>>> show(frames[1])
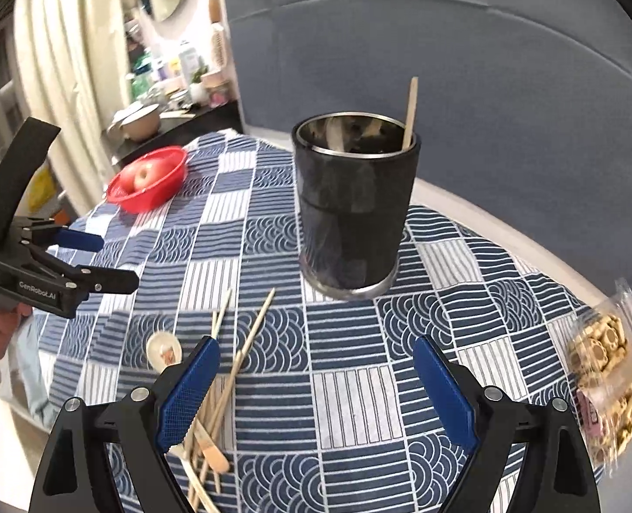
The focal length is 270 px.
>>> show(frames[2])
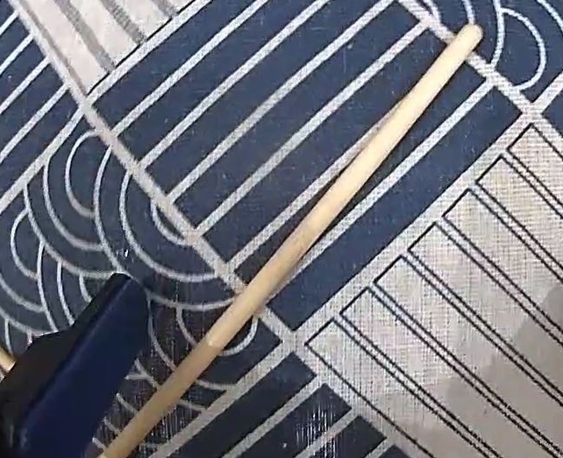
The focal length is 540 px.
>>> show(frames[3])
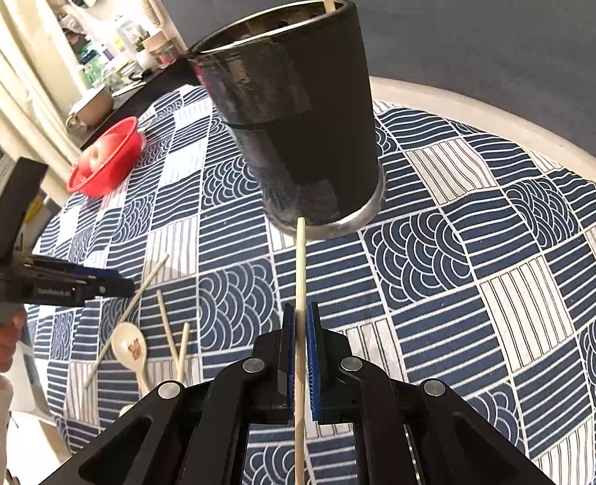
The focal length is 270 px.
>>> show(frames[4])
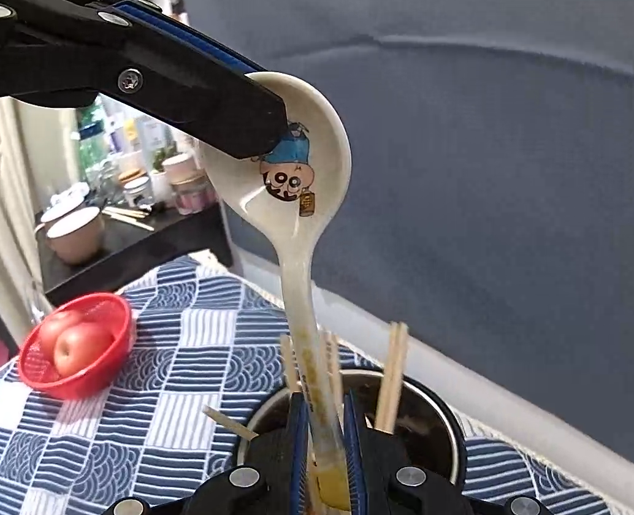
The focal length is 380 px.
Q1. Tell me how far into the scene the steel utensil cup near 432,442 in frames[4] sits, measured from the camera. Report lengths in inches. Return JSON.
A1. {"estimate_in": 6.2}

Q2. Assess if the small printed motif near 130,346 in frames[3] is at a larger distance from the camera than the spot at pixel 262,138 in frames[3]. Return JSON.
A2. {"estimate": true}

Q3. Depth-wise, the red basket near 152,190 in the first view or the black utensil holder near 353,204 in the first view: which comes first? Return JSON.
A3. {"estimate": "black utensil holder"}

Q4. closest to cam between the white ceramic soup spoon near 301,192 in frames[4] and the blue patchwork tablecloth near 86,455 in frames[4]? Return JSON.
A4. {"estimate": "white ceramic soup spoon"}

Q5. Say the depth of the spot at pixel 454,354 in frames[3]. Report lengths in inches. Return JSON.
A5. {"estimate_in": 5.8}

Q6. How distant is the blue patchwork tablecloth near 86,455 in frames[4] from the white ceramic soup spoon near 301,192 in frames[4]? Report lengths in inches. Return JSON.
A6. {"estimate_in": 15.3}

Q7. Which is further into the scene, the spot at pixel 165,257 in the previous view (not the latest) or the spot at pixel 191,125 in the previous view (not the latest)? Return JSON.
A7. {"estimate": "spot at pixel 191,125 in the previous view (not the latest)"}

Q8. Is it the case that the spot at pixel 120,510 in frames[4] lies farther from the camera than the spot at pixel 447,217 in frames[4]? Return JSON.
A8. {"estimate": false}

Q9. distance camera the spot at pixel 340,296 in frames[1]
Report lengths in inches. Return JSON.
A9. {"estimate_in": 10.9}

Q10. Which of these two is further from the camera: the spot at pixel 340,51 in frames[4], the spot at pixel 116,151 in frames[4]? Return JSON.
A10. {"estimate": "spot at pixel 116,151 in frames[4]"}

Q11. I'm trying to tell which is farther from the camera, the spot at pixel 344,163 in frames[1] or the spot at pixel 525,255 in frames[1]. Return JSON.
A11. {"estimate": "spot at pixel 525,255 in frames[1]"}

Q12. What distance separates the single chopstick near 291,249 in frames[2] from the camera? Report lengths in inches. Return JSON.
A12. {"estimate_in": 4.6}

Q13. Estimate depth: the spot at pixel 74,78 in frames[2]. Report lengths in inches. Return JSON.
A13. {"estimate_in": 5.1}

